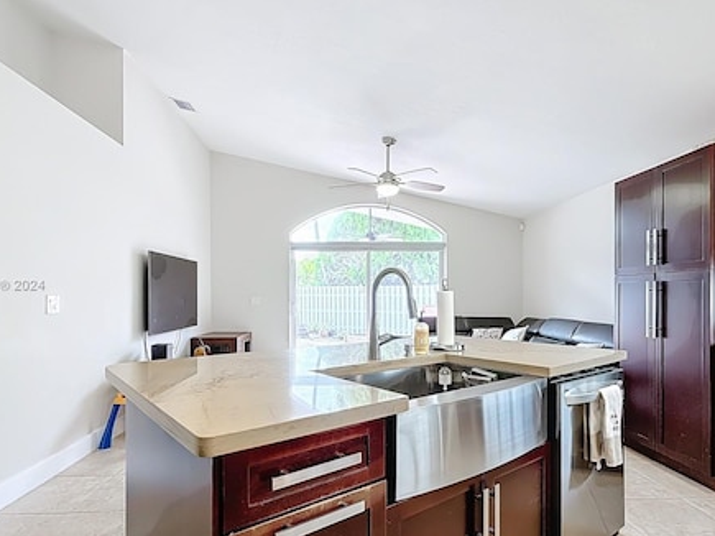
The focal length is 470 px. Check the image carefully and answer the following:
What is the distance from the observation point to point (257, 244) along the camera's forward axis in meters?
6.48

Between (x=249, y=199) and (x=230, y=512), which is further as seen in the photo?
(x=249, y=199)

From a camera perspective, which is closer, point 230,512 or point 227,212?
point 230,512

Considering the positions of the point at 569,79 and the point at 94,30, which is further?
the point at 94,30

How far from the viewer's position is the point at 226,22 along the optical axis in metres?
3.03

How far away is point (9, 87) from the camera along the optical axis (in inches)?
107

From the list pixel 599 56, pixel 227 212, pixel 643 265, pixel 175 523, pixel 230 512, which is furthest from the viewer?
pixel 227 212

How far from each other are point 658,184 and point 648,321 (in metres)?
0.91

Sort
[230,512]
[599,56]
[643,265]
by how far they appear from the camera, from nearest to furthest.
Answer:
[230,512] → [599,56] → [643,265]

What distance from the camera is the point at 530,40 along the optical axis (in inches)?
99.0

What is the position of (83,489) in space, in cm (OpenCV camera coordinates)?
(-165, 133, 280)

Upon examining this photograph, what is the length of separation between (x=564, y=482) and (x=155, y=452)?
1.52 metres

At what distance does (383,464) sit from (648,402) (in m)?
2.79

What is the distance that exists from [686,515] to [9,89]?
436 centimetres

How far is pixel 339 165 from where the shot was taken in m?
5.89

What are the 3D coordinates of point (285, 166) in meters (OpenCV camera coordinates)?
(-0.99, -1.37, 6.53)

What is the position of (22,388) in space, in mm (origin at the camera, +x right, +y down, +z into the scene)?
(-1983, 720, 2775)

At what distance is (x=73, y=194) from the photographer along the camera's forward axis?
329 cm

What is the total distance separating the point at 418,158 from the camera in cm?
500

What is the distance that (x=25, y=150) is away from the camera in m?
2.85

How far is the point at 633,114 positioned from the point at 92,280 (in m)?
3.97

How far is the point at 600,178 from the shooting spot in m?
4.61

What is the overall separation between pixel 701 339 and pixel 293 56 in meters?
3.13
